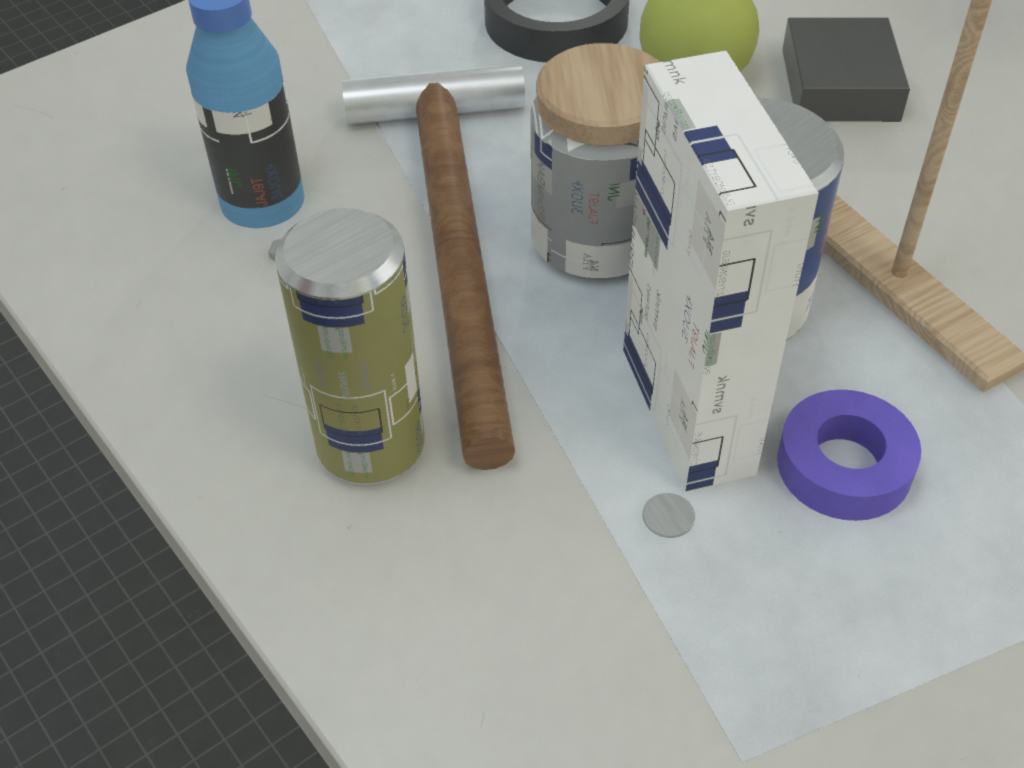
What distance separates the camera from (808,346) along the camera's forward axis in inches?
25.84

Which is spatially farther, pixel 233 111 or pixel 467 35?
pixel 467 35

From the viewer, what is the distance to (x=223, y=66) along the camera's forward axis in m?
0.645

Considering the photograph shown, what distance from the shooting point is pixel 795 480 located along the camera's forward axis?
23.13 inches

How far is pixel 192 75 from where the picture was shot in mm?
656

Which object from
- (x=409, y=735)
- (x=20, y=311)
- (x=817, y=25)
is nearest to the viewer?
(x=409, y=735)

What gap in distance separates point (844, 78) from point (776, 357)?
0.981ft

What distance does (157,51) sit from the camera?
837 millimetres

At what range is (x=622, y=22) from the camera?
828mm

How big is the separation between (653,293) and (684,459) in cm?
7.8

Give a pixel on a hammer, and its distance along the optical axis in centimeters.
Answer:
(455, 231), 68.0 centimeters

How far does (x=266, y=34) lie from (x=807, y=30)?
1.165 feet

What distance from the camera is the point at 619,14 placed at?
0.818 m

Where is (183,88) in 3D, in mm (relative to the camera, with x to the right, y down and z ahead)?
(-211, -190, 810)

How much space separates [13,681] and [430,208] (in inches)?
45.17

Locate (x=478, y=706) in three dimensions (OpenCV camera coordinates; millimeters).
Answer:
(-14, 135, 528)

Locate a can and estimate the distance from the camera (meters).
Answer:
[353,342], 0.523 meters

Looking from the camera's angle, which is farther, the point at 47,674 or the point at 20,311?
the point at 47,674

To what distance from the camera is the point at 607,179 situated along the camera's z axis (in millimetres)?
631
